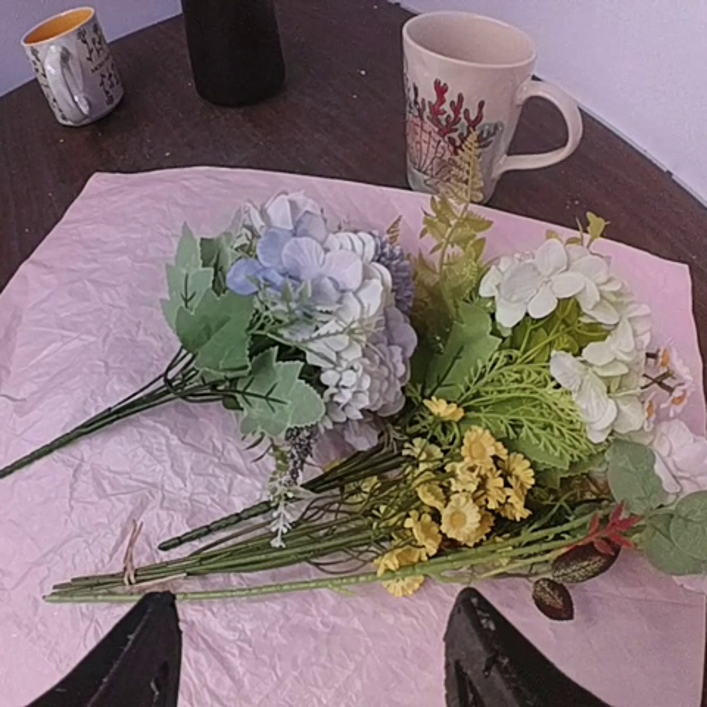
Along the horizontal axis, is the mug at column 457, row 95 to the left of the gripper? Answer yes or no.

no

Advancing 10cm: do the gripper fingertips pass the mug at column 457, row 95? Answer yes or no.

no

